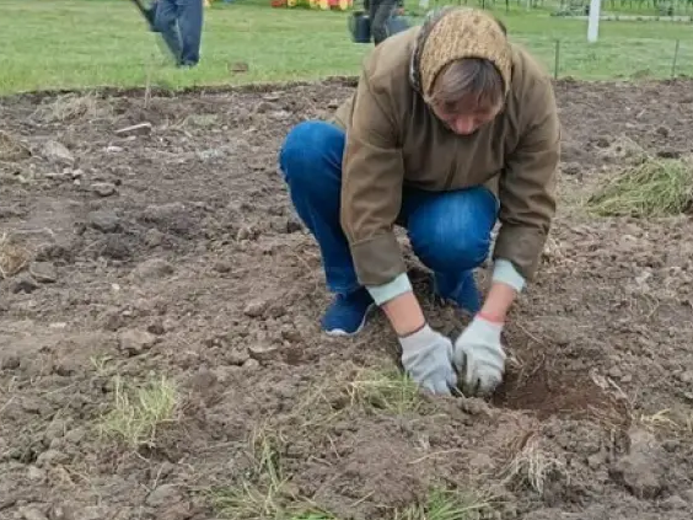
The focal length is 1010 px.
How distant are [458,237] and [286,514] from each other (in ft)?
3.21

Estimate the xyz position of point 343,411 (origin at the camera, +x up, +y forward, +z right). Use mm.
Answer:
(-356, 2411, -5)

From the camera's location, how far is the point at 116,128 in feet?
20.4

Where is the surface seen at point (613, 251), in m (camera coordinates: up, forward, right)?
(0.03, 3.72, 1.00)

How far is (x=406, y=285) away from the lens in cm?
255

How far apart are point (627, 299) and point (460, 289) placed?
1.88ft

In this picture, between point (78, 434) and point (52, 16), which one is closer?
point (78, 434)

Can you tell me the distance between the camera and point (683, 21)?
32.8 meters

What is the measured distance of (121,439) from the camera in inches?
92.9

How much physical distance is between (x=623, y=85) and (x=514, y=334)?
6.72 metres

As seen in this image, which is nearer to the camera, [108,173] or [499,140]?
[499,140]

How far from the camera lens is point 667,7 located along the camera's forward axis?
4478cm

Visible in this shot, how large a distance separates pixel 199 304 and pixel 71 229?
1.16 m

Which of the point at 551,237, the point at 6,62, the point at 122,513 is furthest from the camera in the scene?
the point at 6,62

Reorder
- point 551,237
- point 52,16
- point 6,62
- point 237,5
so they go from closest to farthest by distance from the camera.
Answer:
1. point 551,237
2. point 6,62
3. point 52,16
4. point 237,5

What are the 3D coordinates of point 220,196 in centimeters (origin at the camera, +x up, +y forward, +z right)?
(29, 467, -57)

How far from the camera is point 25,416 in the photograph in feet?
8.21

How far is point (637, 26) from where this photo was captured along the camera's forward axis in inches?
1058

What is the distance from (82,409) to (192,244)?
1.54 meters

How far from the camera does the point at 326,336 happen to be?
9.44 ft

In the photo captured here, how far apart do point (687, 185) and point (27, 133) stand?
3711 mm

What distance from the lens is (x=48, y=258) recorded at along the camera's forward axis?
3.78 m

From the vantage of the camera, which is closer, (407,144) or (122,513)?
(122,513)
